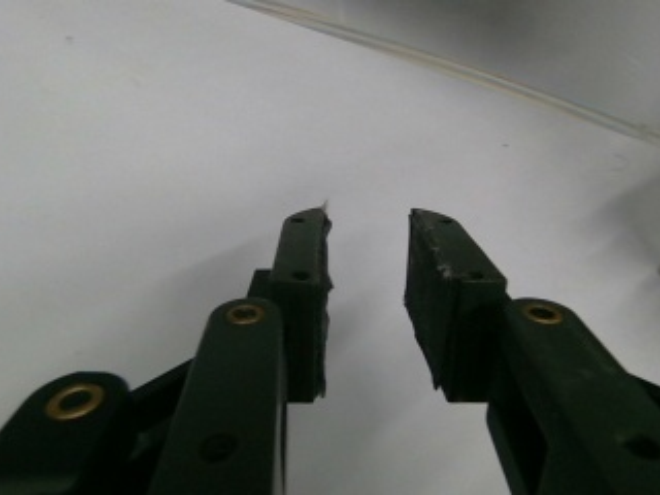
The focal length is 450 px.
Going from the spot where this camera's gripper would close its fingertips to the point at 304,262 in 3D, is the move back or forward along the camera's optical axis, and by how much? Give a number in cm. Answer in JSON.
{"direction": "back", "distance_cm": 2.6}

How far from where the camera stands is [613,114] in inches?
7.96

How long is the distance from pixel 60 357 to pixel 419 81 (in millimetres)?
158

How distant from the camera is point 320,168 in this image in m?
0.15

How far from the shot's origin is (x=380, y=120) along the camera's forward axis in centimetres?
16.9

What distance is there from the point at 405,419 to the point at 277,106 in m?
0.11

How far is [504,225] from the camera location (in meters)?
0.16

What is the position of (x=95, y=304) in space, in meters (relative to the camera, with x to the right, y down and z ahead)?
(-0.062, 0.015, 0.119)

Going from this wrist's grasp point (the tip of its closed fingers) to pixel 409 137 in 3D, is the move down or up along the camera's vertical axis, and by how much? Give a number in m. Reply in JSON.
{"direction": "up", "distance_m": 0.049}

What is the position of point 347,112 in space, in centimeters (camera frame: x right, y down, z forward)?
(0.7, -5.0, 16.7)

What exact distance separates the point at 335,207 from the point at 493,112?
0.286 ft

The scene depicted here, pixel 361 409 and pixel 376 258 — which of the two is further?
pixel 376 258

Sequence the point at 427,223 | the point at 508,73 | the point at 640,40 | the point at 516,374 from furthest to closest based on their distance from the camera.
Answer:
the point at 640,40
the point at 508,73
the point at 427,223
the point at 516,374

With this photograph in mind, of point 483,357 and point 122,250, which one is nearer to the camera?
point 483,357

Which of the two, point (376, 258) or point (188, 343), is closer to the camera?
point (188, 343)

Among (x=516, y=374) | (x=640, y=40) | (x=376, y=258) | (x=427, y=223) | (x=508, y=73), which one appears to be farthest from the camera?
(x=640, y=40)

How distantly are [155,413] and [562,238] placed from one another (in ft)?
0.49

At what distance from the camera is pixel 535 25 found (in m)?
0.22

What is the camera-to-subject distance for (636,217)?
0.18 metres

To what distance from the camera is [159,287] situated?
125mm

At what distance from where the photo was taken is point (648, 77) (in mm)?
222

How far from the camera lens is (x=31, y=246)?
0.400 feet

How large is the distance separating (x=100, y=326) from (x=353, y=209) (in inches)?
3.23

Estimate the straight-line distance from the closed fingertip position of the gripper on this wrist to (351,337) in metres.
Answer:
0.03

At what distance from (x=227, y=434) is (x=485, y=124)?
164mm

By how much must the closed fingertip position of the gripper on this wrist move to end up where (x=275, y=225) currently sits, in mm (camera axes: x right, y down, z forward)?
(-29, -14, 27)

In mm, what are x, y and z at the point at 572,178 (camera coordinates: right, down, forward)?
(98, -28, 179)
